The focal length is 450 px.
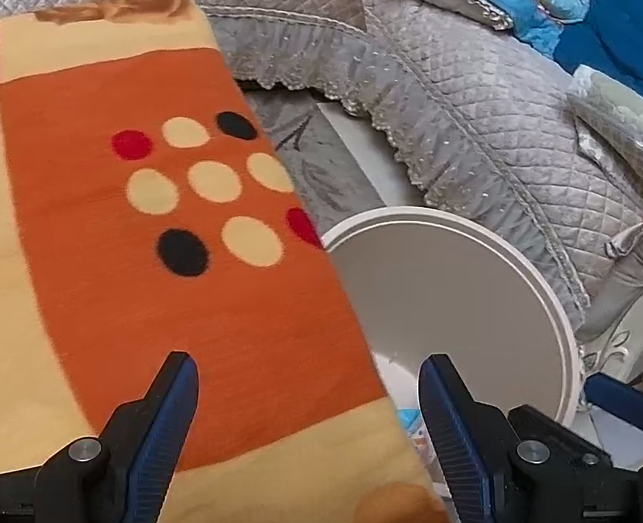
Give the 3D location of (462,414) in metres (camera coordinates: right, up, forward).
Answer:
(0.031, -0.033, 0.092)

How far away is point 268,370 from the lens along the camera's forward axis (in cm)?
21.9

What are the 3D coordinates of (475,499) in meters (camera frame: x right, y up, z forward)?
(0.029, -0.045, 0.073)

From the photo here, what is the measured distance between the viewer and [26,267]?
0.212 m

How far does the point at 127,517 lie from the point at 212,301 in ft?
0.563

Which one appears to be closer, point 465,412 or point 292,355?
point 465,412

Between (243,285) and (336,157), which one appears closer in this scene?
(243,285)

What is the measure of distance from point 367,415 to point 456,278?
0.280 m

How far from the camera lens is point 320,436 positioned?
0.674ft

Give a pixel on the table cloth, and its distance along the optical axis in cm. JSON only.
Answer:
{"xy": [138, 83], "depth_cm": 32.4}

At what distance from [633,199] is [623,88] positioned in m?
0.181

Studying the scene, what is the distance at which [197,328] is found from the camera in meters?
0.222

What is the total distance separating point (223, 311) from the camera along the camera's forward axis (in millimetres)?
231

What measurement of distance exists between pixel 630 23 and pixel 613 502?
118.4 centimetres

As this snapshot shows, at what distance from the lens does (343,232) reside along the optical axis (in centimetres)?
38.8

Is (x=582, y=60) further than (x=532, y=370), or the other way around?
(x=582, y=60)

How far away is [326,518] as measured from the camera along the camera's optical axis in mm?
182

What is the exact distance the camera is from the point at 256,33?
96.2cm
